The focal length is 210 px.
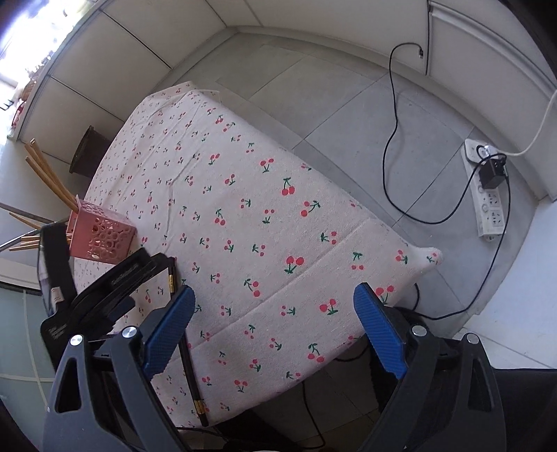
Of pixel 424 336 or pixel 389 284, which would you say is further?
pixel 389 284

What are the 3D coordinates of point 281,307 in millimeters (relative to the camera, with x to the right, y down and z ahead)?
(6, 63, 166)

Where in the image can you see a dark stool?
[89, 153]

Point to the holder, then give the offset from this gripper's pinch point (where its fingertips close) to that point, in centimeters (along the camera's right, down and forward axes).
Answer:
[101, 235], offset (-24.5, -2.8, 10.0)

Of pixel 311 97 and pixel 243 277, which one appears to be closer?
pixel 243 277

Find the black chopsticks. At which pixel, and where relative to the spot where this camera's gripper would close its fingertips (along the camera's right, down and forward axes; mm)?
[188,364], offset (-96, 111, 58)

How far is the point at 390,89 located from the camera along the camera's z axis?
1.417 feet

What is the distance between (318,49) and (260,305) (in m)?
0.844

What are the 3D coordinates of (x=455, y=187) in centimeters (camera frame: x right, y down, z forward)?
(38.5, -8.9, 32.9)

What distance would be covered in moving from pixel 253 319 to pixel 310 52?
84.6 centimetres

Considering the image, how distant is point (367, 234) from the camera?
152mm

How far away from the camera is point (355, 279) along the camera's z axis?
0.148 m

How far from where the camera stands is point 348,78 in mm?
492

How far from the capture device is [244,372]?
0.165 m

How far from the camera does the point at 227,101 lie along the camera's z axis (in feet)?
2.199

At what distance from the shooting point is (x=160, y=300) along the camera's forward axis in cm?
22.6

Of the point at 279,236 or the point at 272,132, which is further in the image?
the point at 272,132

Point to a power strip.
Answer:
[487, 195]

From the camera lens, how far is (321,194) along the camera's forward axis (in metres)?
0.173

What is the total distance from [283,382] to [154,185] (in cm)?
30.2

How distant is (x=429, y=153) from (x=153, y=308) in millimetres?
586
